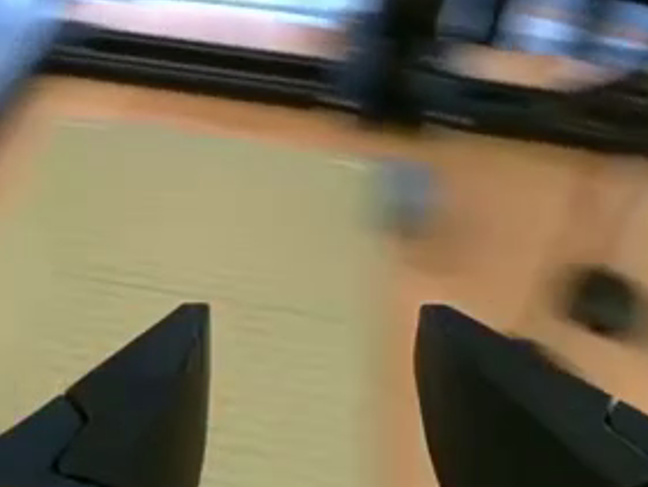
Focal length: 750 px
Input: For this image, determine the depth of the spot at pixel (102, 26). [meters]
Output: 0.804
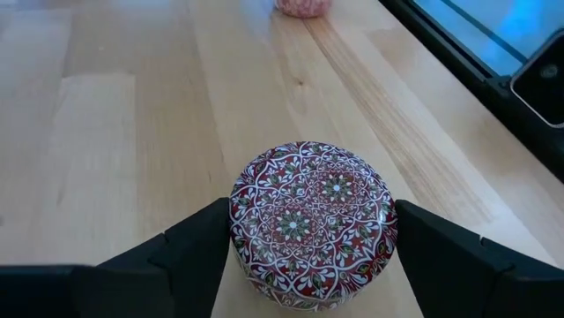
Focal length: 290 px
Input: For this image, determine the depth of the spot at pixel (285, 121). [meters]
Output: 0.187
